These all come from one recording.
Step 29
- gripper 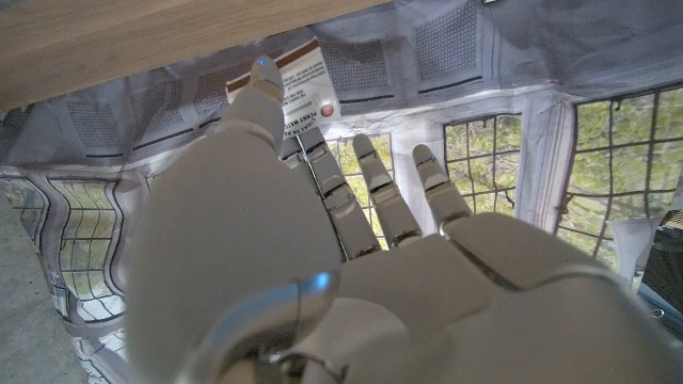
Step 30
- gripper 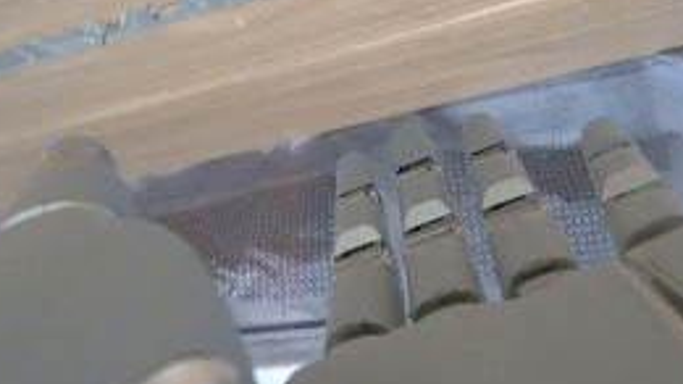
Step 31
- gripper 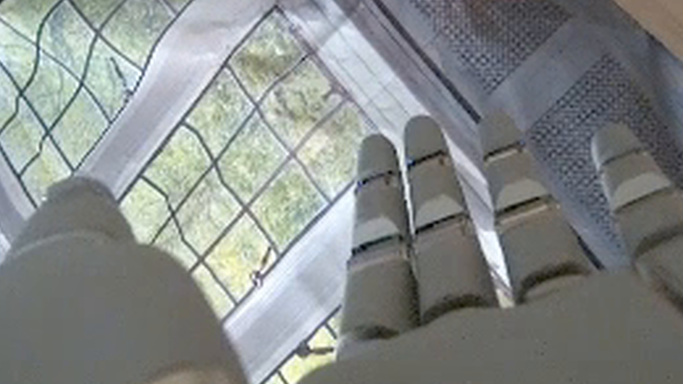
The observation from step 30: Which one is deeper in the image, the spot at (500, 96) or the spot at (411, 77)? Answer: spot at (500, 96)
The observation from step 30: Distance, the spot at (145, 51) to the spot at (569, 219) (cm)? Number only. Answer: 32.0
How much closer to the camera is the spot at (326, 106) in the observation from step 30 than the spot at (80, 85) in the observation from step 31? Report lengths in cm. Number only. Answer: 18.5
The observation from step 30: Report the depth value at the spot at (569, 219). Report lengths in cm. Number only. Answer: 44.1
